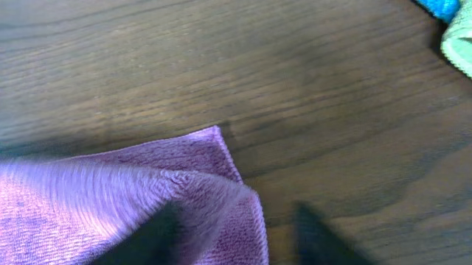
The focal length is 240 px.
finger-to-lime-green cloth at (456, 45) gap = 15.6 cm
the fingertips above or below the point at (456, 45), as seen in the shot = below
